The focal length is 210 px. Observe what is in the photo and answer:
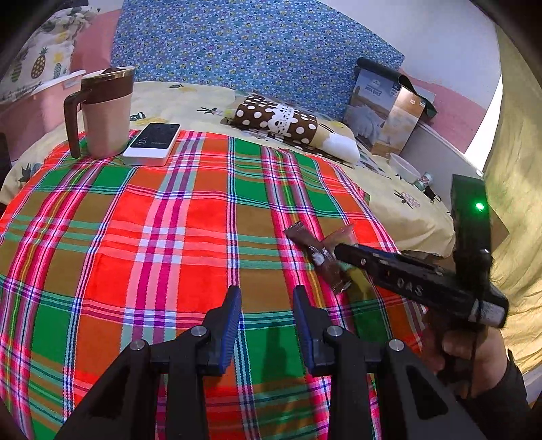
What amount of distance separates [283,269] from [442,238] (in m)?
0.982

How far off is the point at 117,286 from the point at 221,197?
0.147 m

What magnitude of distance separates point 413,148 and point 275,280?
145.1 cm

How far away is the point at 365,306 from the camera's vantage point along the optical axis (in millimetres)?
194

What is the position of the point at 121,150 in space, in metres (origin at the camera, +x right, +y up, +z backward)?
(-0.221, 0.132, -0.235)

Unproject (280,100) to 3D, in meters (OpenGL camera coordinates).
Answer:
(0.073, 0.866, -1.112)

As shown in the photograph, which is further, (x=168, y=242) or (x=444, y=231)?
(x=444, y=231)

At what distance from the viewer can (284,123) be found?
0.618 meters

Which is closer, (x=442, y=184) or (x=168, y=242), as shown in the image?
(x=168, y=242)

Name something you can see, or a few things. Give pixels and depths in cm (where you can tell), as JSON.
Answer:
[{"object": "polka-dot pillow", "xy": [278, 118], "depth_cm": 61.2}, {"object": "brown snack wrapper", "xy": [315, 253], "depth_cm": 21.7}, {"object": "small bowl", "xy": [405, 170], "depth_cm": 93.2}, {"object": "pink mug", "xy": [105, 111]}, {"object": "box", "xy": [383, 114], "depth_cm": 90.7}, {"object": "cup", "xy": [342, 235], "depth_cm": 22.0}]

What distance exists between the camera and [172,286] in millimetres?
149

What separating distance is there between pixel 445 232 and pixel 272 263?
3.267 feet

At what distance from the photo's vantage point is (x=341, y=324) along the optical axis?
0.174 meters

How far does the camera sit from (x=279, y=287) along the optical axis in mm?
182

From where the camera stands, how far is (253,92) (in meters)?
1.065

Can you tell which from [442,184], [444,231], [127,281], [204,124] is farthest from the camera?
[442,184]

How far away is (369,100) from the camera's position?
0.969 m

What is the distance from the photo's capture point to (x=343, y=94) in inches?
44.51
